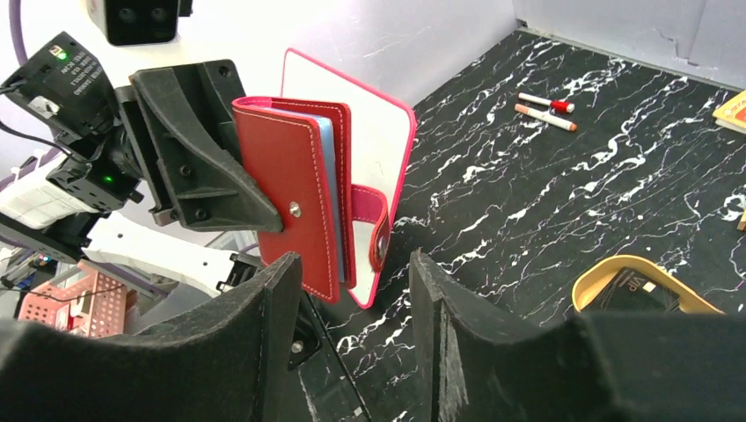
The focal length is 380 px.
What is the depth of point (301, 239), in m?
0.207
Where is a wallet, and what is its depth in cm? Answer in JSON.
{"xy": [278, 132], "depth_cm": 18.0}
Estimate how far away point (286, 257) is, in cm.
13.4
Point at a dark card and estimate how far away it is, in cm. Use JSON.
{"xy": [630, 294], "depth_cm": 43.2}
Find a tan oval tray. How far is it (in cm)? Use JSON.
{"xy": [591, 281], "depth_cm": 45.6}
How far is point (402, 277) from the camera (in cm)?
60.1
